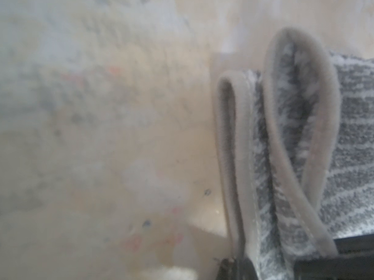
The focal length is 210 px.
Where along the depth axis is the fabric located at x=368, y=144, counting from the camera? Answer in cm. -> 9.4
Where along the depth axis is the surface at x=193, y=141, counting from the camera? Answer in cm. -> 7.8
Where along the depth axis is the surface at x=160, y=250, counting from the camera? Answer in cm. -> 7.7
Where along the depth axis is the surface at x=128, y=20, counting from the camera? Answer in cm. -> 6.6
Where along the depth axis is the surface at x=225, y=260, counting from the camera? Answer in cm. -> 8.5
